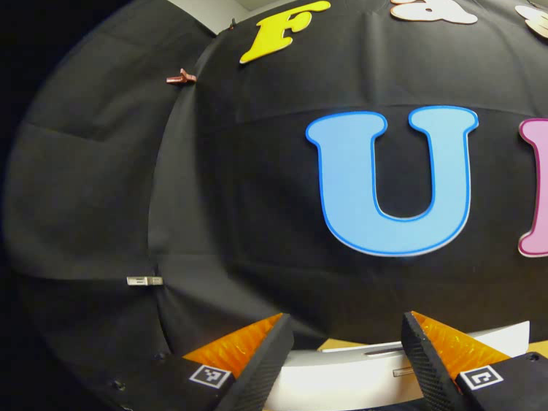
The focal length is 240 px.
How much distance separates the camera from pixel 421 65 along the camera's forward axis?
33.7 centimetres

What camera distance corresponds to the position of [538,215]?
0.208 m

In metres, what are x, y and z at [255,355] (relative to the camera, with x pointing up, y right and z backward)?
(-0.082, -0.016, -0.094)

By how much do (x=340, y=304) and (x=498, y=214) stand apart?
0.402 metres

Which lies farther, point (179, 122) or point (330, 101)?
point (179, 122)

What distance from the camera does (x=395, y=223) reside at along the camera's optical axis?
1.249 feet

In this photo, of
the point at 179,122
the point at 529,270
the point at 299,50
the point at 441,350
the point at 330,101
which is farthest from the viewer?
the point at 179,122

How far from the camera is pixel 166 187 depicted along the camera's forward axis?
640mm

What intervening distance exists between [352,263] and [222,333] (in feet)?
1.501

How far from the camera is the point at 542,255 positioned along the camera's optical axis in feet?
0.662

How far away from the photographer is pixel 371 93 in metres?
0.406

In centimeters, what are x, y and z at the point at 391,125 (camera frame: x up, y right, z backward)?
(18.0, 21.3, -38.3)

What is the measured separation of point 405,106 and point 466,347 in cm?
45.6

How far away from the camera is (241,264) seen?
1.963ft

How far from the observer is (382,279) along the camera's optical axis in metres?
0.408

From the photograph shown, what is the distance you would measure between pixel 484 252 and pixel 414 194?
190 mm

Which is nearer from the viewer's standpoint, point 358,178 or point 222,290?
point 358,178

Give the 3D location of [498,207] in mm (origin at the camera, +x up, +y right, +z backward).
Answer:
(4, 383, -265)

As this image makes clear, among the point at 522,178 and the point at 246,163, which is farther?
the point at 246,163

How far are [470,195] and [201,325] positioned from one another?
0.755m

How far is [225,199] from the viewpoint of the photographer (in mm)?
612

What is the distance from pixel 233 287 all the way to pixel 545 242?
75.3 centimetres

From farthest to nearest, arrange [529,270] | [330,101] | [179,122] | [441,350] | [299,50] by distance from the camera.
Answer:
[179,122] > [299,50] > [330,101] > [529,270] > [441,350]
